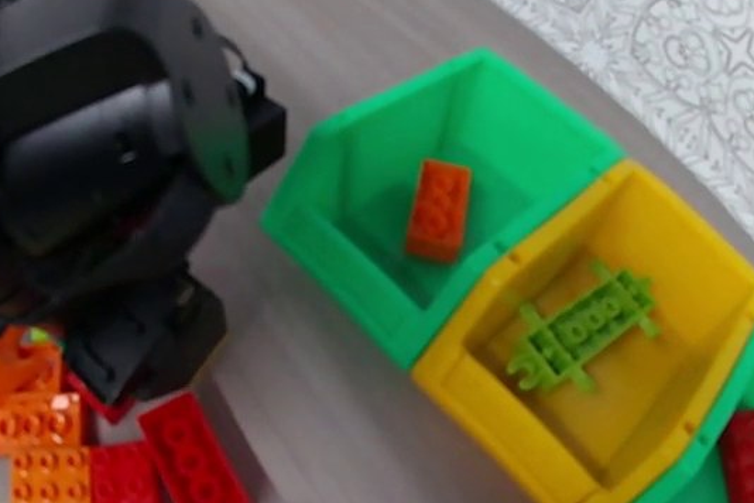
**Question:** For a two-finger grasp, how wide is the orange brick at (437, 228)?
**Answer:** 33 millimetres.

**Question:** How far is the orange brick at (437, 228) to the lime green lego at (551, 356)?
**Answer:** 100 millimetres.

